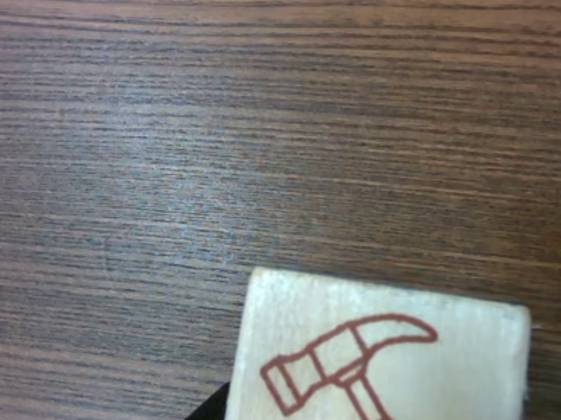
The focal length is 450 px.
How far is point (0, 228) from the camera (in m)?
0.122
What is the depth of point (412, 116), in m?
0.111
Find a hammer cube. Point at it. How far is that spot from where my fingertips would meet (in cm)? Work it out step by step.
Where the fingertips would meet: pixel (338, 404), depth: about 9.5 cm
Hammer cube: pixel (376, 401), depth: about 6.3 cm
Forward = object depth - fingertip depth = 6.3 - 9.5 = -3.2 cm
Right of the fingertips: about 0.5 cm
Down from the fingertips: about -1.2 cm
Total distance = sqrt(forward^2 + right^2 + down^2) = sqrt((-3.2)^2 + 0.5^2 + (-1.2)^2) = 3.5 cm
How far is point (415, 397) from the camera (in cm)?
6.2
